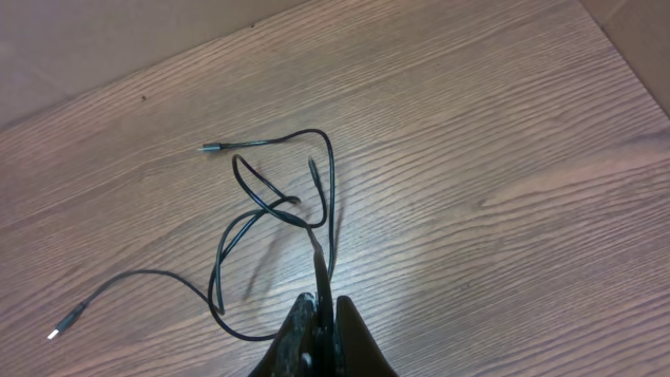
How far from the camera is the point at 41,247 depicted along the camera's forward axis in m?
0.461

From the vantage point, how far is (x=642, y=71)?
0.437 metres

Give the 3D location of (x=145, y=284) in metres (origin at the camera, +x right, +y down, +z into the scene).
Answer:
(-0.244, 0.123, 0.435)

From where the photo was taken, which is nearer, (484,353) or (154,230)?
(484,353)

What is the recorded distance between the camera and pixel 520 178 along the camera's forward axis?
425mm

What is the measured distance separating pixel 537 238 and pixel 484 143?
0.431 ft

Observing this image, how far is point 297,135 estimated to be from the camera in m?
0.467

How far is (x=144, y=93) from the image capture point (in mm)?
508

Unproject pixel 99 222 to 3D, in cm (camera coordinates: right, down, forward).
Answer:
(-32.2, 4.6, 46.3)

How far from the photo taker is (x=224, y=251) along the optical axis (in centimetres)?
43.5

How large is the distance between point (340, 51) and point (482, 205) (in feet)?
0.950

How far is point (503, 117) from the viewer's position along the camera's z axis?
1.465 feet

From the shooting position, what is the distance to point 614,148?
42.4 centimetres

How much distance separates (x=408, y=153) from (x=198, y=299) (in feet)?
1.061

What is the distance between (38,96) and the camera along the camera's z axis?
49.6cm

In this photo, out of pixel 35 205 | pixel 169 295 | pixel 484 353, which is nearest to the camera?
pixel 484 353

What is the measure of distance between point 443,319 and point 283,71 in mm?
391

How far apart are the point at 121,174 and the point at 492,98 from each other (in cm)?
52.1

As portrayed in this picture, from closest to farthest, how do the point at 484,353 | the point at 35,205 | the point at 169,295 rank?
the point at 484,353
the point at 169,295
the point at 35,205

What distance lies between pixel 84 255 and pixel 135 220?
0.081 metres

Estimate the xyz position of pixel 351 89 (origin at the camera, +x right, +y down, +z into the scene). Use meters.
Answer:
(0.024, -0.139, 0.477)

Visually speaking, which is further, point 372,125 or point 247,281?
point 372,125

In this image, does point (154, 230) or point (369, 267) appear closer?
point (369, 267)
